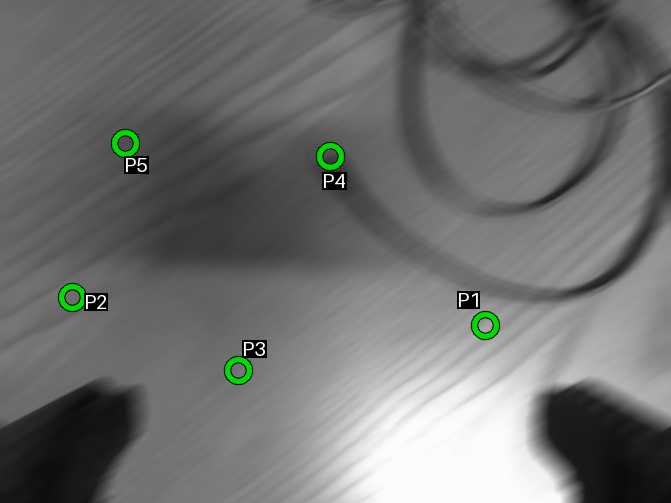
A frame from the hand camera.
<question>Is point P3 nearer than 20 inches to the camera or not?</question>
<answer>Yes</answer>
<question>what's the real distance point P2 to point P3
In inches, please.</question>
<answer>Around 4 inches</answer>
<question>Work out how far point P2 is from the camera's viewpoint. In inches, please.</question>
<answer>Around 10 inches</answer>
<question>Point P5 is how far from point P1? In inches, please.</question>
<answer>Around 9 inches</answer>
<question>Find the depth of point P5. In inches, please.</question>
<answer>Around 10 inches</answer>
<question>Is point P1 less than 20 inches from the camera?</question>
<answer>Yes</answer>
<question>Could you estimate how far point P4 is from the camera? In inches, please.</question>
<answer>Around 10 inches</answer>
